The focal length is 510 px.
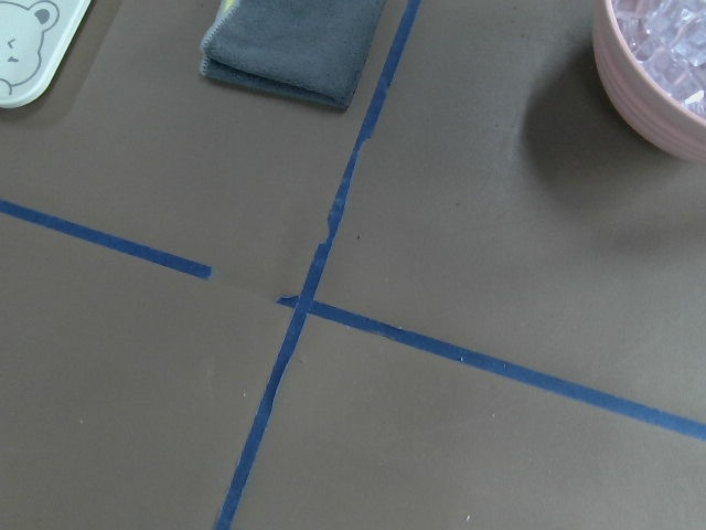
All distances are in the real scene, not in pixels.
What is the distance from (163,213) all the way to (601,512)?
354mm

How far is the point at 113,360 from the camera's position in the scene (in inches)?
14.11

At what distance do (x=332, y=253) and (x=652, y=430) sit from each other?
9.18 inches

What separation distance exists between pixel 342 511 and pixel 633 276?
24.3 cm

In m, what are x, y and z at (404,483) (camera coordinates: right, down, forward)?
(0.032, 0.139, 0.323)

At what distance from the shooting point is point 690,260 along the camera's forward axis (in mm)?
335

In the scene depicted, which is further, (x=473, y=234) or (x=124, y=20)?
(x=124, y=20)

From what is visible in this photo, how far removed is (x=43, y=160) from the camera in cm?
39.9

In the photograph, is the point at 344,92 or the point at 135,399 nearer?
the point at 135,399

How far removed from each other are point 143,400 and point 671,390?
345mm

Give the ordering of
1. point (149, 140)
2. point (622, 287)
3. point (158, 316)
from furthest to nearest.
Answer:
1. point (149, 140)
2. point (158, 316)
3. point (622, 287)

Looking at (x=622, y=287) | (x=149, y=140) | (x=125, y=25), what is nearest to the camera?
(x=622, y=287)

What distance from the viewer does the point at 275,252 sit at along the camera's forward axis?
1.196 ft

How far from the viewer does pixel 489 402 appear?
0.329 m

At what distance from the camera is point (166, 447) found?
342 millimetres

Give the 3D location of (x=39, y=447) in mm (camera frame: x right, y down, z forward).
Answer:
(-217, 127, 350)

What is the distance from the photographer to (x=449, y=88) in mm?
379

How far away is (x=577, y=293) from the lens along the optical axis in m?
0.338

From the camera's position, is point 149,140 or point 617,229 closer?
point 617,229

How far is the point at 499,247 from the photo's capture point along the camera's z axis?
0.349m

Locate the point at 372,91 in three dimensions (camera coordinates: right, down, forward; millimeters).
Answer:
(13, -130, 384)

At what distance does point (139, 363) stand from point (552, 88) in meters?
0.354

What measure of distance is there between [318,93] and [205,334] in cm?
19.3
